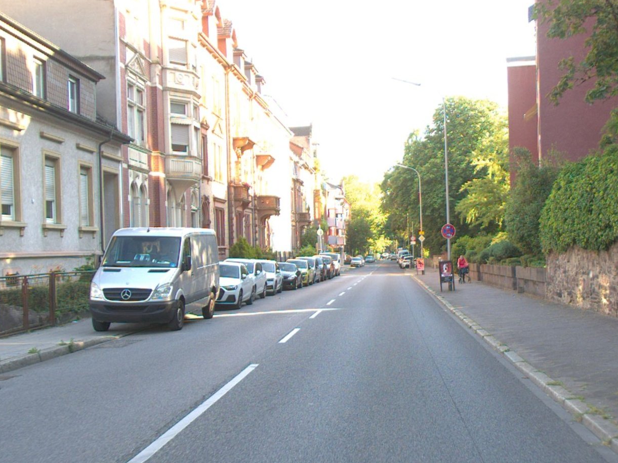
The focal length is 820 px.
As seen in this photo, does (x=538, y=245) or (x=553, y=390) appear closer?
(x=553, y=390)

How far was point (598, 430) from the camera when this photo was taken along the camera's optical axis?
7.07 meters

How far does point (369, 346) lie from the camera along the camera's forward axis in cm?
1386

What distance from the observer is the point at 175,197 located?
3908 centimetres

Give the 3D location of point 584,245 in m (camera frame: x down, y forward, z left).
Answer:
(0.30, 18.52, -6.38)

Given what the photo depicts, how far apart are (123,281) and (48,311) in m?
3.40

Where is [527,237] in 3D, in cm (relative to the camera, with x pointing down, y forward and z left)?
(19, 2739, -743)

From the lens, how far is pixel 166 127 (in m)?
37.6

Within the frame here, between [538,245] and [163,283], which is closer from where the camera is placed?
[163,283]

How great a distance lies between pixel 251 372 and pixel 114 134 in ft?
66.8

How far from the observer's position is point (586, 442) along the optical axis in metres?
6.72

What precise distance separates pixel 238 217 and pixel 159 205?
18510 millimetres

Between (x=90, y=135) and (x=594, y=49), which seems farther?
(x=90, y=135)

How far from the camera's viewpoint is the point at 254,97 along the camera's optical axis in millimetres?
62048

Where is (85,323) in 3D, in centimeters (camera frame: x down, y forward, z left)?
(224, 2132, 570)

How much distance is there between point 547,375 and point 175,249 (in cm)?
1225

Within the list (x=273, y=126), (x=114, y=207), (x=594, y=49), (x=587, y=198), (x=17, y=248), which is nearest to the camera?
(x=594, y=49)

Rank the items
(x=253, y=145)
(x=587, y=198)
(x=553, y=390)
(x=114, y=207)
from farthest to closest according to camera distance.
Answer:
(x=253, y=145) > (x=114, y=207) > (x=587, y=198) > (x=553, y=390)

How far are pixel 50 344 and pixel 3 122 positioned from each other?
9.05 m

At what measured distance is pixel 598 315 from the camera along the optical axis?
16.9 meters

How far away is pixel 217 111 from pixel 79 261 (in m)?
24.6

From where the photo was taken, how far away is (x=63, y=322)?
20321 mm

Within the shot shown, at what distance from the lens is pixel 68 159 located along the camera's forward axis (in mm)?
27011
